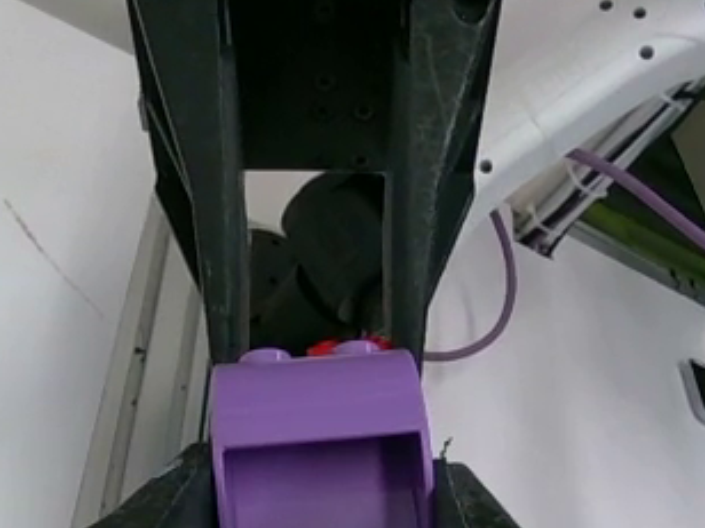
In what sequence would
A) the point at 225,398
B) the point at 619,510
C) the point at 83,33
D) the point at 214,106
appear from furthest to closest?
1. the point at 83,33
2. the point at 619,510
3. the point at 214,106
4. the point at 225,398

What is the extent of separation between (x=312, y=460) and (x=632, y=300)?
83.7cm

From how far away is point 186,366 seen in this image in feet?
1.81

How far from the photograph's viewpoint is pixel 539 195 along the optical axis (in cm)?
86.7

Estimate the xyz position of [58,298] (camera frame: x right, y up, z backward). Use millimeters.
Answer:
(-172, -21, -531)

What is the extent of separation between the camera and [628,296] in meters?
0.92

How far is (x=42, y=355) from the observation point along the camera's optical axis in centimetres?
49.7

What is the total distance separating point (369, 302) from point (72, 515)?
0.626 ft

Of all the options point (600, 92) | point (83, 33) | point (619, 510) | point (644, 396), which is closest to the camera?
point (600, 92)

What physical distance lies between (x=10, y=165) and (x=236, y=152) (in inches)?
17.67

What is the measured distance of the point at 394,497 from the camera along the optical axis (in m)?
0.13

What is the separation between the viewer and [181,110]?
17.0 cm

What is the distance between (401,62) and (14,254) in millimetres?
416

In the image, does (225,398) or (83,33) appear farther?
(83,33)

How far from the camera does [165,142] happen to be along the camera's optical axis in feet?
0.66

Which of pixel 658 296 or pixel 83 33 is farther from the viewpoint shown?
pixel 658 296

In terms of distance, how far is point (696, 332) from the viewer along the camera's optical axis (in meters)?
0.95

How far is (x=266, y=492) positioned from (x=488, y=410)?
56.0 centimetres

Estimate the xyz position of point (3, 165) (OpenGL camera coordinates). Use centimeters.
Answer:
(-22.0, 6.1, -57.9)

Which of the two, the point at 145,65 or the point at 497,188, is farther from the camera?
the point at 497,188

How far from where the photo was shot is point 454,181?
21.6 centimetres

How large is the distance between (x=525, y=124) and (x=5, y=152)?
330 mm

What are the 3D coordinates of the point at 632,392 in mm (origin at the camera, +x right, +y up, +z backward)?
(254, -116, -803)
